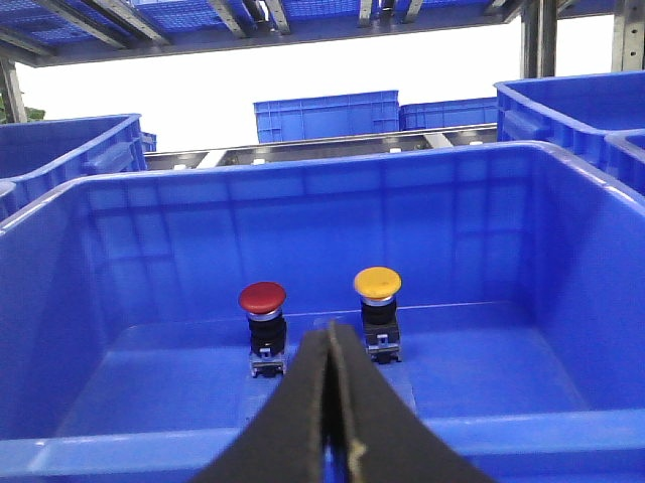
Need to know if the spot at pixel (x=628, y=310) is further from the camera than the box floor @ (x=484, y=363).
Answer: Nope.
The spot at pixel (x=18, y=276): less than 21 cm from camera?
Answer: Nope.
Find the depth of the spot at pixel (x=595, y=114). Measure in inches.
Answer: 29.8 in.
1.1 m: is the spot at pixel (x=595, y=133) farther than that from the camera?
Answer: Nope.
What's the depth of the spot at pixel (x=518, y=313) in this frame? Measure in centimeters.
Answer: 47.7 cm.
